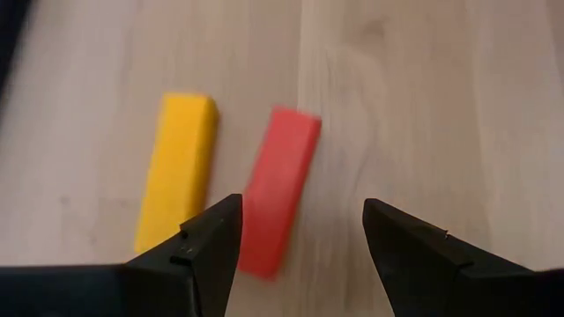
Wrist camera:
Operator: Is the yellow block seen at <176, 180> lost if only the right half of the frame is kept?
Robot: yes
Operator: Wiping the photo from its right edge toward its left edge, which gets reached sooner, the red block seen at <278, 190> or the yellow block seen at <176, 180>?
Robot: the red block
